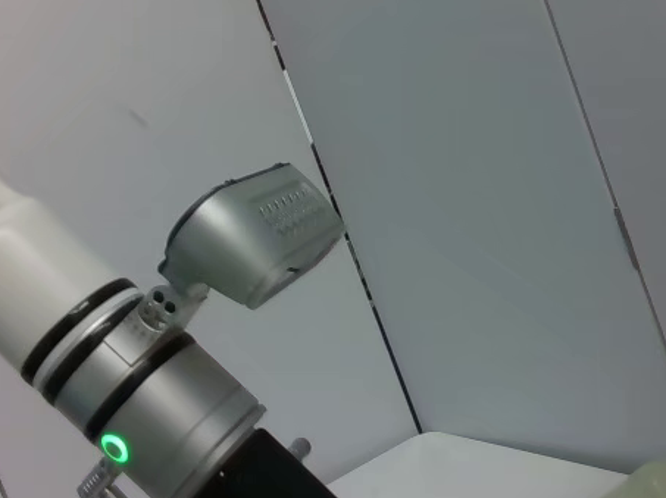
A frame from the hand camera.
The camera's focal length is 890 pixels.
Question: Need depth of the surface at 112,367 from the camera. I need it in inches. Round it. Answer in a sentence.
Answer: From the lens, the surface at 112,367 is about 15 inches away.

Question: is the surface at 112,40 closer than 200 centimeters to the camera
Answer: yes

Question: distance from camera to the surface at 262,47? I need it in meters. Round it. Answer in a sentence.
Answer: The camera sees the surface at 262,47 at a depth of 0.96 meters.

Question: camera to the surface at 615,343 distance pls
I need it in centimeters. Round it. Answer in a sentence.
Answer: In this image, the depth of the surface at 615,343 is roughly 67 centimeters.

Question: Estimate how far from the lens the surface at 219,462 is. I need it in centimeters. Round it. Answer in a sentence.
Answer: From the lens, the surface at 219,462 is about 39 centimeters away.

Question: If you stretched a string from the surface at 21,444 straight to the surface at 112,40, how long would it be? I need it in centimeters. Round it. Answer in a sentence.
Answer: Between the surface at 21,444 and the surface at 112,40, the distance is 40 centimeters.

